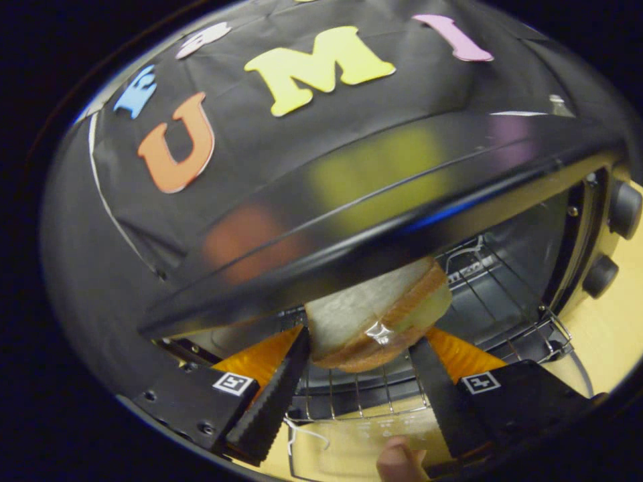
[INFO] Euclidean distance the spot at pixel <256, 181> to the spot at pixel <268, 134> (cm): 12.1
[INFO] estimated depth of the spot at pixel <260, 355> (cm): 10.8
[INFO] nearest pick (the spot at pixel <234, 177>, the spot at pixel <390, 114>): spot at pixel <390, 114>
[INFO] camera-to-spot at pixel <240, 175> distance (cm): 45.2
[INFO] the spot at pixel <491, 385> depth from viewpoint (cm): 4.7
